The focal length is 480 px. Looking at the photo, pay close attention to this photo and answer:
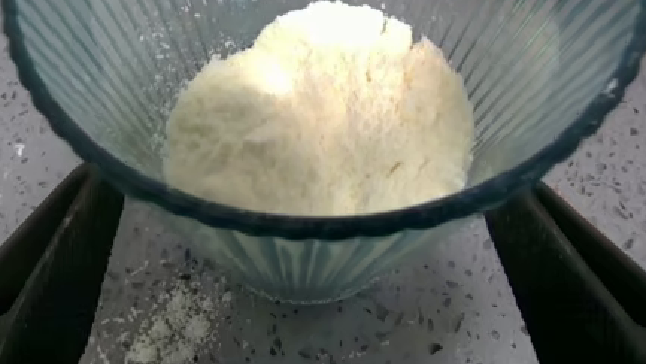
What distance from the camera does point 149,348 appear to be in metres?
0.14

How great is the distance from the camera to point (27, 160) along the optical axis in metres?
0.16

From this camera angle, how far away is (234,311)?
0.489ft

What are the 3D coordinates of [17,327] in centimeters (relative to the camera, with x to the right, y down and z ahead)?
(-4.6, 2.2, 6.7)

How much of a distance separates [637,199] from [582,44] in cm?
12.0

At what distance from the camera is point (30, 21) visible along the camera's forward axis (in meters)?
0.06

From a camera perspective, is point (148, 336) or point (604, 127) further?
point (604, 127)

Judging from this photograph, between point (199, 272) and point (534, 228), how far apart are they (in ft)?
0.32

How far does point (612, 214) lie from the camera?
169 millimetres

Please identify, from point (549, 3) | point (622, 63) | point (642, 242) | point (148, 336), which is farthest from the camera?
point (642, 242)

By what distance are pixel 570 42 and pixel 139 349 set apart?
135 millimetres

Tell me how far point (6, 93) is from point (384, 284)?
158mm

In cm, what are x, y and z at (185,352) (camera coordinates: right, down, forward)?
(-4.2, 5.3, 14.3)

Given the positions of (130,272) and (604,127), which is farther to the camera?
(604,127)

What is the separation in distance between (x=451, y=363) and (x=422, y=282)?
0.03m

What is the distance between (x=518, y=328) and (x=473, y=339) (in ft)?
0.05

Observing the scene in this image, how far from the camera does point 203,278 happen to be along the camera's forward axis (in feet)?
0.50

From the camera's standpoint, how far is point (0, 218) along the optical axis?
0.509 ft

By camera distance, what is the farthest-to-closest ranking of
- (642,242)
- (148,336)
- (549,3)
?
(642,242) → (148,336) → (549,3)

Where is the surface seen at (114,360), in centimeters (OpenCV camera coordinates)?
(-6.5, 5.5, 14.1)

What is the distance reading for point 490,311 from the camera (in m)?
0.15

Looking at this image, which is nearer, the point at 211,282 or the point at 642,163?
the point at 211,282

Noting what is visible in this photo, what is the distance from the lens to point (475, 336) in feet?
0.50
